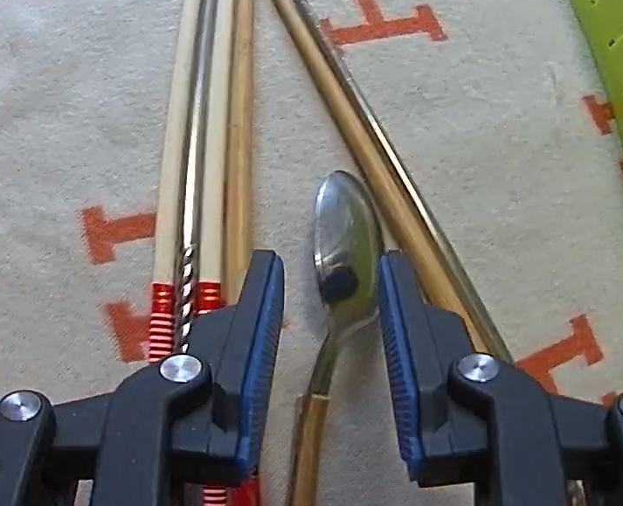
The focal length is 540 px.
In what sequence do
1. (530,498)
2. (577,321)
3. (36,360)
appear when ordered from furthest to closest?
1. (577,321)
2. (36,360)
3. (530,498)

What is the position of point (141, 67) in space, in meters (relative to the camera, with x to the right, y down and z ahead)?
(-0.055, -0.057, 0.157)

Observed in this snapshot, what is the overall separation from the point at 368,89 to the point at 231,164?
0.168 ft

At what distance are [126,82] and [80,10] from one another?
0.04 metres

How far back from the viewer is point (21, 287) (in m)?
0.14

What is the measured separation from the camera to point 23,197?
5.64 inches

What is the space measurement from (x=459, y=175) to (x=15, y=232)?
135 mm

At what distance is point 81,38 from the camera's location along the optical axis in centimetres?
15.6

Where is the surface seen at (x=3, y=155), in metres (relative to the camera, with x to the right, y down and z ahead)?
(-0.095, -0.025, 0.145)

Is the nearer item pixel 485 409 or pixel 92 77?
pixel 485 409

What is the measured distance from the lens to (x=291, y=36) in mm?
167

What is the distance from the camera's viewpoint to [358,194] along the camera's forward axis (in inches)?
5.94

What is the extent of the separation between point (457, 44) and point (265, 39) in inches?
2.68

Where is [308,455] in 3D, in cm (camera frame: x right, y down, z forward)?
(-0.1, 5.4, 13.6)

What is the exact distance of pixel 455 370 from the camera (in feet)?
0.27

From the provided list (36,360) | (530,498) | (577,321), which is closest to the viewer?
(530,498)

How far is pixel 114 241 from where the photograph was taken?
0.474ft

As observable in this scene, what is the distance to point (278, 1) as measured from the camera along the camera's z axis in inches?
6.60

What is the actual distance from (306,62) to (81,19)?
7.9 centimetres

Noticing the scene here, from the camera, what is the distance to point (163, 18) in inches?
6.39

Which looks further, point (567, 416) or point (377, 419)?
point (377, 419)

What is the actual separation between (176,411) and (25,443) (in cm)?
2.4

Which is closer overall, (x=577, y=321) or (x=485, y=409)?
(x=485, y=409)
